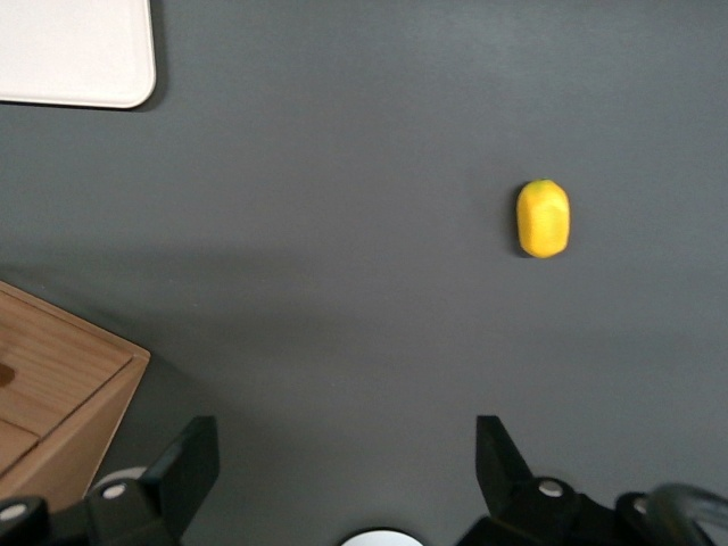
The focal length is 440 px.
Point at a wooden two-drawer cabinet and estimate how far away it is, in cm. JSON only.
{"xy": [52, 381], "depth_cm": 41.2}
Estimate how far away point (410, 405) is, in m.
0.549
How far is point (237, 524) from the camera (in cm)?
60.4
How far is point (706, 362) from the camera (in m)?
0.538
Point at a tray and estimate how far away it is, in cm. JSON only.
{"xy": [80, 57], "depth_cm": 42.0}
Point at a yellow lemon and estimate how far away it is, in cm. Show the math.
Pixel: (542, 217)
Edge pixels: (543, 179), (543, 257)
Size in the image = 257 - 179 = 78 px
Real size ~ 8.0 cm
Depth = focal length * real size / size in the image = 440 * 8.0 / 78 = 45.1 cm
